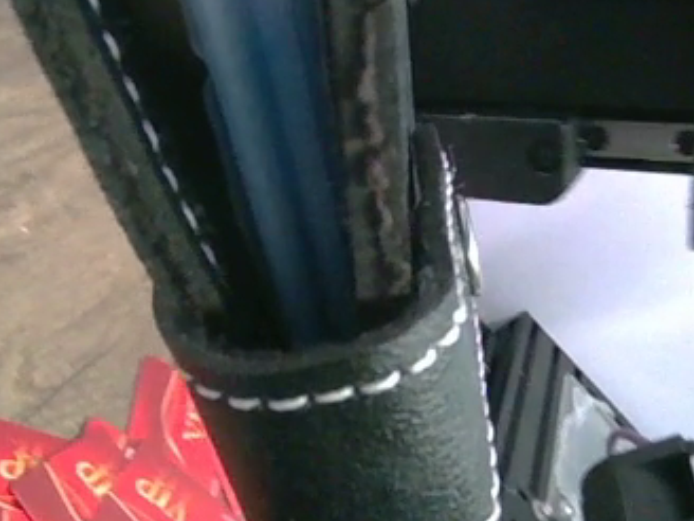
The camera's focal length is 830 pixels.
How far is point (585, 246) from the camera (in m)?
0.720
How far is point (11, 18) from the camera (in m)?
0.506
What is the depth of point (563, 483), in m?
0.628
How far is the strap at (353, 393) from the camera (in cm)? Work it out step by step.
Real span ~ 2.2 cm
Endpoints: (220, 451), (479, 340)
Apparent span = sqrt((479 - 220)**2 + (451 - 340)**2) = 282 px
Distance from the camera = focal length * real span / apparent span = 830 * 2.2 / 282 = 6.5 cm
